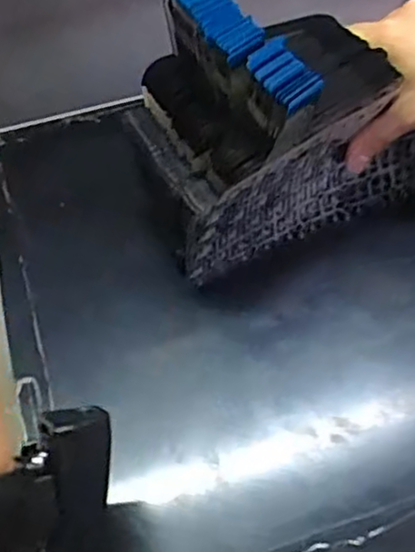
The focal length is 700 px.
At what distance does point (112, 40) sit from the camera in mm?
606

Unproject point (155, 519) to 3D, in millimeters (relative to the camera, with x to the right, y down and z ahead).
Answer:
(-28, 131, 397)

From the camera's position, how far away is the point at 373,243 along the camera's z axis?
48.2cm

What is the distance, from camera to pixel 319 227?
0.490 meters

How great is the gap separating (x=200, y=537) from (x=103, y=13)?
1.419 ft

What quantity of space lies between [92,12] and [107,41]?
2.8cm

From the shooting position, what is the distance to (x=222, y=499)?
405mm

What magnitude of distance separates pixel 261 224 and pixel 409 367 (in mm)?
128

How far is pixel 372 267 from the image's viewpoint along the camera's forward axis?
0.470 m

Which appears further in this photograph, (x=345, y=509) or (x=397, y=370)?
(x=397, y=370)

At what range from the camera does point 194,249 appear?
0.436 metres

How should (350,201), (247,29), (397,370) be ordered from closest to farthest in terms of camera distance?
(247,29), (397,370), (350,201)

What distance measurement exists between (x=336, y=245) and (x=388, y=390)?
0.349 feet

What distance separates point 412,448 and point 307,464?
0.060 meters

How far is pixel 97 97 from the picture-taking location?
24.80 inches

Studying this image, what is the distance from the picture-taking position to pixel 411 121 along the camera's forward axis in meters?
0.425

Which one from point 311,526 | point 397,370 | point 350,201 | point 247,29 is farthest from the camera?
point 350,201

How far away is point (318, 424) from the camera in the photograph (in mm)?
421

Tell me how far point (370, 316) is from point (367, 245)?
5.4cm

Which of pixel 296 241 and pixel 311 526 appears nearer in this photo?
pixel 311 526

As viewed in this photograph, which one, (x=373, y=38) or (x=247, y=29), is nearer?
(x=247, y=29)

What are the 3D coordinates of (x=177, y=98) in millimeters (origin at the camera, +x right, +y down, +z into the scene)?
(-17, -102, 392)

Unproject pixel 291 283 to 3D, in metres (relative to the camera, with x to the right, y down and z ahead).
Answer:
(0.056, 0.004, 0.472)
